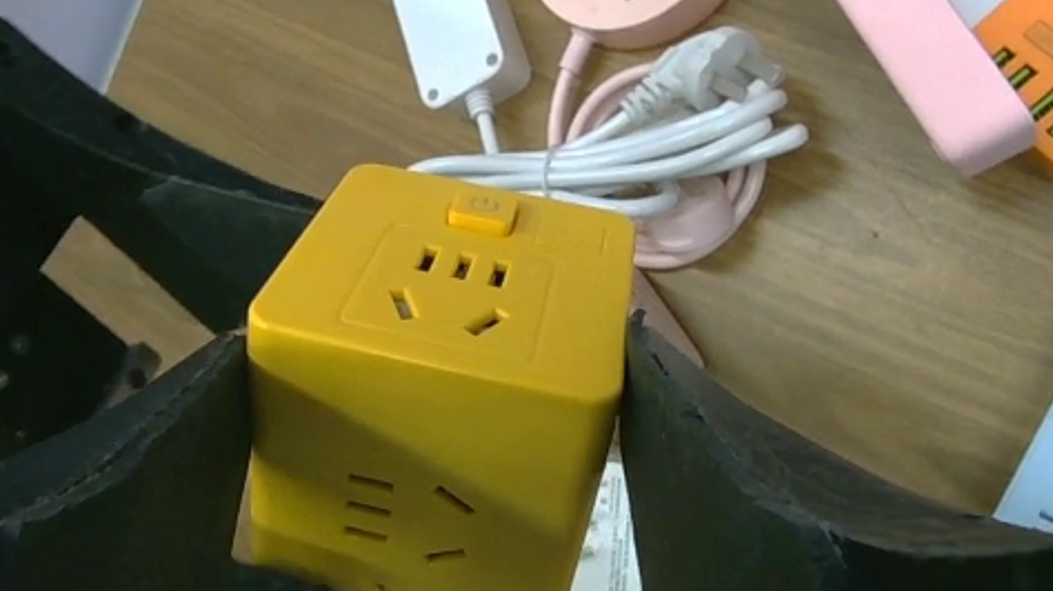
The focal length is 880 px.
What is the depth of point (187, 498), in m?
0.11
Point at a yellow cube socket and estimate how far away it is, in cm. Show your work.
Pixel: (436, 334)
Opposite edges: (249, 356), (609, 434)
Size in the image = sqrt((609 - 249)^2 + (434 - 356)^2) = 368 px
Actual size ≈ 5.7 cm
Depth = focal length * actual size / size in the image = 880 * 5.7 / 368 = 13.6 cm
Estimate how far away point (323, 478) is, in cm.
14.6
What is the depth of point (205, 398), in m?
0.12
